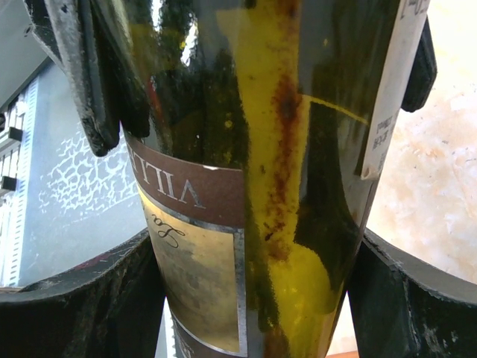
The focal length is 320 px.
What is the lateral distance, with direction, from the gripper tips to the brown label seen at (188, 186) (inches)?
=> 0.6 inches to the left.
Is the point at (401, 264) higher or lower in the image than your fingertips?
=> Lower.
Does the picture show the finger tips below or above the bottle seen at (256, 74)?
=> Below.
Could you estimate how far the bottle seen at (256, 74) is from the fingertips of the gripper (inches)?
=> 3.9 inches.
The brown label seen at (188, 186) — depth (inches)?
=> 2.8 inches.
